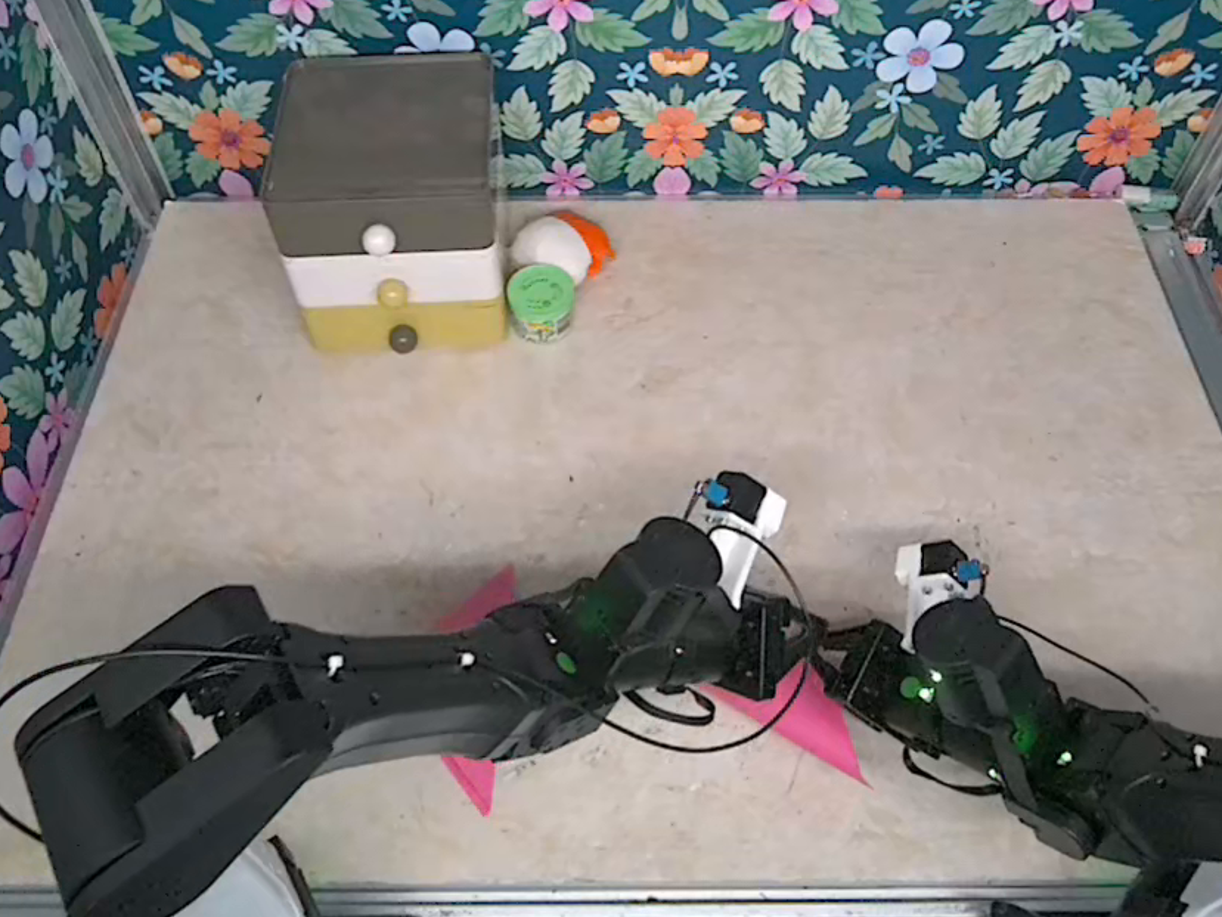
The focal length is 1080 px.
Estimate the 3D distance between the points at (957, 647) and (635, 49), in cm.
67.1
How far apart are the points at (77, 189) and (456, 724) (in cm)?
80.6
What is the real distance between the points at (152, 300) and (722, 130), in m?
0.638
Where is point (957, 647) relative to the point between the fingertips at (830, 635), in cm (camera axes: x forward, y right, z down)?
-12.6, 5.5, -3.2
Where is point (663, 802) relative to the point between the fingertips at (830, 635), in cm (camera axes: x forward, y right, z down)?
2.1, -12.3, 13.4
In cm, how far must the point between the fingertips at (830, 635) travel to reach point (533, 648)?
26.8
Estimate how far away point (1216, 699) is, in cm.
86.4
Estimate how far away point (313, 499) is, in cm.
100.0
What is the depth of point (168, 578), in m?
0.950
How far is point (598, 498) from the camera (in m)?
0.990
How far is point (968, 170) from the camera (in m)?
1.238
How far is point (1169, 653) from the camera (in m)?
0.909
